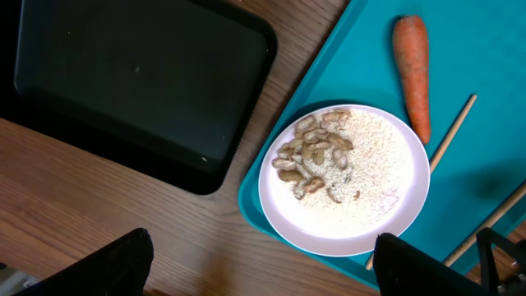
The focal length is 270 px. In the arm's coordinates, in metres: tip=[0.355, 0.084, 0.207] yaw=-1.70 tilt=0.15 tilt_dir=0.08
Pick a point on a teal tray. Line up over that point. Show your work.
Teal tray: pixel (475, 27)
Spot straight below the gripper: (269, 120)
Error right in the image ~ 0.196 m
Error up in the image ~ 0.097 m
Image right, in the arm's axes = (cos(yaw), sin(yaw)) = (cos(-1.70), sin(-1.70)) = (-0.129, -0.992)
Image up, in the arm's axes = (-sin(yaw), cos(yaw)) = (0.992, -0.129)
Move = error right * image right + error up * image up = 0.196 * (-0.129, -0.992) + 0.097 * (0.992, -0.129) = (0.071, -0.207) m
Target = tip + move = (0.355, 0.084) + (0.071, -0.207) = (0.426, -0.123) m
Length of the move = sqrt(0.071**2 + (-0.207)**2) = 0.219 m
Lined up before moving (within 0.02 m)? 0.219 >= 0.02, so no
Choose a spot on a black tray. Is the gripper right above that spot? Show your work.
Black tray: pixel (134, 74)
Spot straight below the gripper: (269, 120)
Error right in the image ~ -0.145 m
Error up in the image ~ 0.049 m
Image right, in the arm's axes = (cos(yaw), sin(yaw)) = (cos(-1.70), sin(-1.70)) = (-0.129, -0.992)
Image up, in the arm's axes = (-sin(yaw), cos(yaw)) = (0.992, -0.129)
Move = error right * image right + error up * image up = -0.145 * (-0.129, -0.992) + 0.049 * (0.992, -0.129) = (0.067, 0.138) m
Target = tip + move = (0.355, 0.084) + (0.067, 0.138) = (0.422, 0.222) m
Length of the move = sqrt(0.067**2 + 0.138**2) = 0.153 m
Lined up (within 0.02 m)? 0.153 >= 0.02, so no
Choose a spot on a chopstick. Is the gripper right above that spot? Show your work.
Chopstick: pixel (457, 123)
Spot straight below the gripper: (269, 120)
Error right in the image ~ 0.200 m
Error up in the image ~ 0.004 m
Image right, in the arm's axes = (cos(yaw), sin(yaw)) = (cos(-1.70), sin(-1.70)) = (-0.129, -0.992)
Image up, in the arm's axes = (-sin(yaw), cos(yaw)) = (0.992, -0.129)
Move = error right * image right + error up * image up = 0.200 * (-0.129, -0.992) + 0.004 * (0.992, -0.129) = (-0.022, -0.199) m
Target = tip + move = (0.355, 0.084) + (-0.022, -0.199) = (0.333, -0.115) m
Length of the move = sqrt((-0.022)**2 + (-0.199)**2) = 0.200 m
Lined up (within 0.02 m)? 0.200 >= 0.02, so no
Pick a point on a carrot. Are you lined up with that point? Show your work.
Carrot: pixel (409, 35)
Spot straight below the gripper: (269, 120)
Error right in the image ~ 0.125 m
Error up in the image ~ 0.087 m
Image right, in the arm's axes = (cos(yaw), sin(yaw)) = (cos(-1.70), sin(-1.70)) = (-0.129, -0.992)
Image up, in the arm's axes = (-sin(yaw), cos(yaw)) = (0.992, -0.129)
Move = error right * image right + error up * image up = 0.125 * (-0.129, -0.992) + 0.087 * (0.992, -0.129) = (0.070, -0.135) m
Target = tip + move = (0.355, 0.084) + (0.070, -0.135) = (0.425, -0.051) m
Length of the move = sqrt(0.070**2 + (-0.135)**2) = 0.152 m
Lined up (within 0.02 m)? 0.152 >= 0.02, so no
